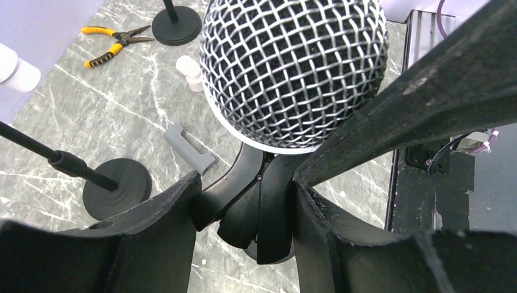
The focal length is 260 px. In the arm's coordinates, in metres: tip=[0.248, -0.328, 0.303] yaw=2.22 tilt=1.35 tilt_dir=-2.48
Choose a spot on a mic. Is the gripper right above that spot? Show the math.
Mic: pixel (293, 59)
Spot straight below the gripper: (247, 179)
Gap right in the image ≈ 0.019 m
Gap up in the image ≈ 0.000 m
Image right, in the arm's axes = (cos(yaw), sin(yaw)) = (cos(2.22), sin(2.22)) = (-0.605, 0.797)
Image up, in the arm's axes = (-sin(yaw), cos(yaw)) = (-0.797, -0.605)
Move = gap right × image right + gap up × image up = 0.019 × (-0.605, 0.797) + 0.000 × (-0.797, -0.605) = (-0.011, 0.015) m
New position = tip + move = (0.248, -0.328) + (-0.011, 0.015) = (0.237, -0.313) m
Length of the move = √((-0.011)² + 0.015²) = 0.019 m
Lined up (within 0.02 m)? 0.019 < 0.02, so yes
